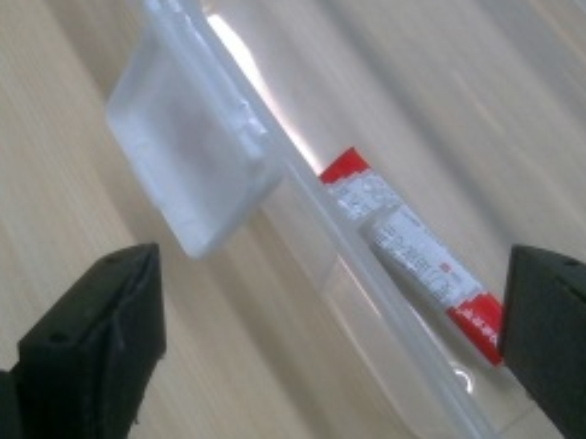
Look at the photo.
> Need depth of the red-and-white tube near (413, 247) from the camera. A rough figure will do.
I'd estimate 9 in.
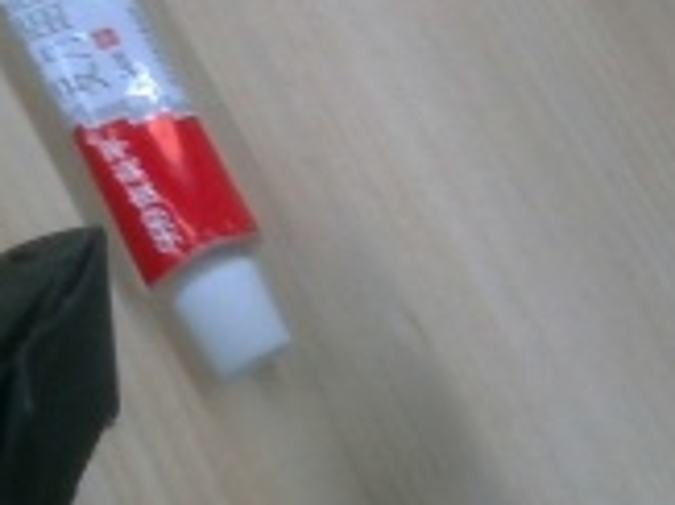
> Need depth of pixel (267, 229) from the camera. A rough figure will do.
I'd estimate 6 in.
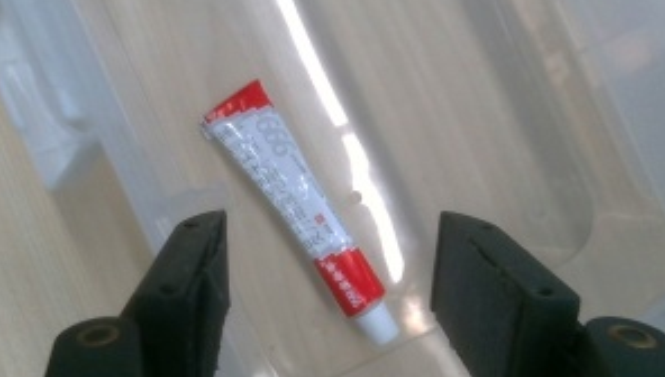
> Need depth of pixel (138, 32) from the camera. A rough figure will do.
I'd estimate 9 in.
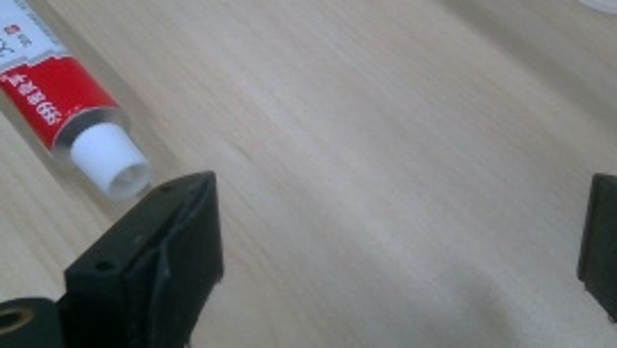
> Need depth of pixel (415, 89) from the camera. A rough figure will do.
I'd estimate 6 in.
